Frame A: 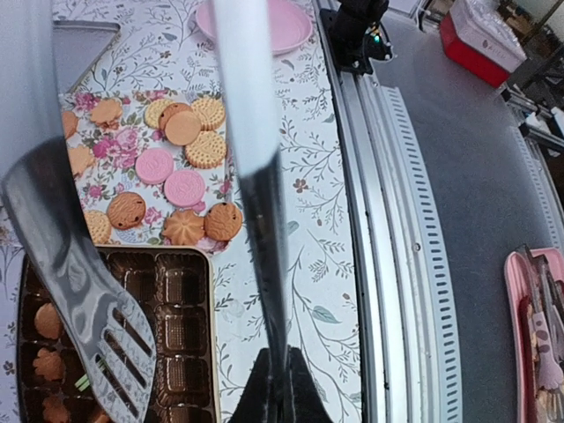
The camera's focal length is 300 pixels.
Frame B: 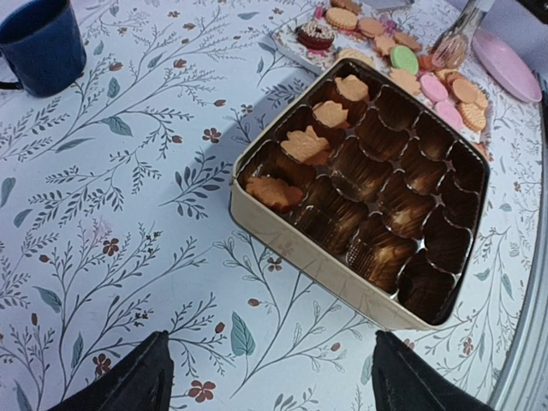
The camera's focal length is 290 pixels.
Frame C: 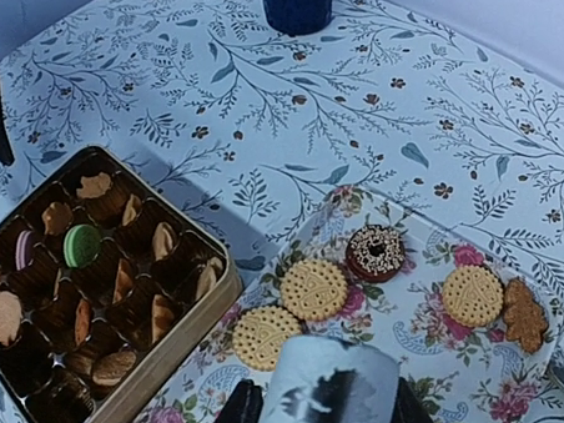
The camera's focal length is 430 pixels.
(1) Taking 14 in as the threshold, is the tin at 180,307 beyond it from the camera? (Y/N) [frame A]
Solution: N
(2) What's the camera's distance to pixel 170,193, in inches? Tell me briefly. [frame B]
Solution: Approximately 8.9 in.
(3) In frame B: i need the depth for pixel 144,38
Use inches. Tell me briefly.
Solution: Roughly 11.5 in from the viewpoint.
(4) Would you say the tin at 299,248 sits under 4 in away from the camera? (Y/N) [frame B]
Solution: N
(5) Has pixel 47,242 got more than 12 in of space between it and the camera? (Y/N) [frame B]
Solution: N
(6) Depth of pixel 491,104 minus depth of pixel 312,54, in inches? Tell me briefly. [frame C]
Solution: -2.4 in.
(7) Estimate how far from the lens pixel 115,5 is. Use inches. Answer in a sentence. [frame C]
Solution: The camera is 22.6 in from pixel 115,5.
